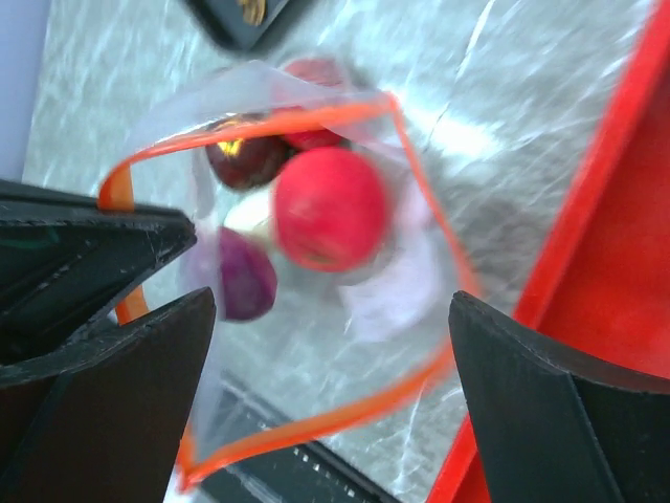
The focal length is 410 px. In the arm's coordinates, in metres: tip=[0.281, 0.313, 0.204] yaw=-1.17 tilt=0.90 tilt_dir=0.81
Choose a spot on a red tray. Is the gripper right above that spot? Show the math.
Red tray: at (599, 280)
Where the gripper would land: (447, 257)
Error right in the picture: about 0.102 m
Error up in the picture: about -0.011 m
Picture right, in the arm's axes = (cos(yaw), sin(yaw)) = (cos(-1.17), sin(-1.17)) = (0.390, -0.921)
Picture up, in the arm's axes = (-sin(yaw), cos(yaw)) = (0.921, 0.390)
Move = error right * picture right + error up * picture up = 0.102 * (0.390, -0.921) + (-0.011) * (0.921, 0.390) = (0.030, -0.098) m
New position = tip + move = (0.281, 0.313) + (0.030, -0.098) = (0.311, 0.215) m
Distance to move = sqrt(0.030^2 + (-0.098)^2) = 0.102 m
Lined up (within 0.02 m)? 0.102 >= 0.02, so no
